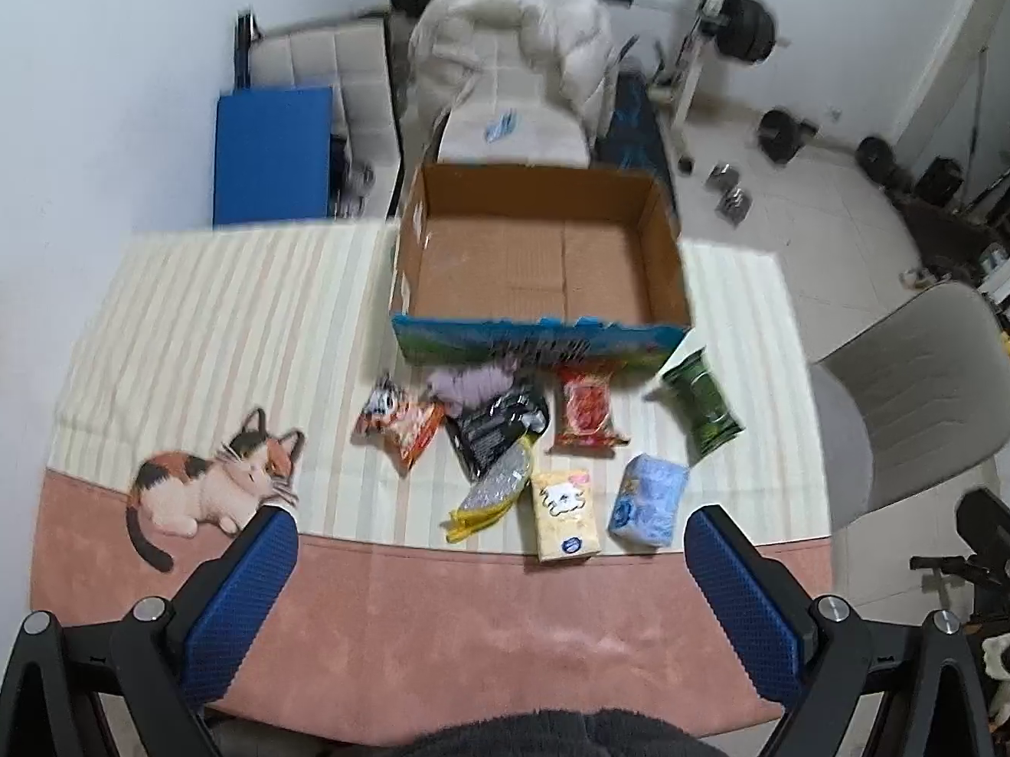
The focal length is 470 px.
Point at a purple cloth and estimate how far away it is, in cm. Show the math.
Location: (472, 383)
Endpoints: (430, 393), (511, 386)
Span in pixels = √((511 − 430)² + (393 − 386)²) = 81 px
True span ≈ 9.1 cm
Distance from the camera = focal length × true span ÷ span in pixels = 470 × 9.1 ÷ 81 = 52.8 cm
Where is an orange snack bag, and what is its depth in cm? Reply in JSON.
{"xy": [403, 422], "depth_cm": 50.8}
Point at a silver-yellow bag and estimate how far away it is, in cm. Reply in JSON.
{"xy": [492, 490], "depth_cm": 48.1}
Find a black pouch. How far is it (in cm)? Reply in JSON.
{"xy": [497, 429], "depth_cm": 51.9}
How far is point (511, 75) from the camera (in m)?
1.209
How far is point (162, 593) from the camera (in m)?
0.440
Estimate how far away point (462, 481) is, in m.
0.519
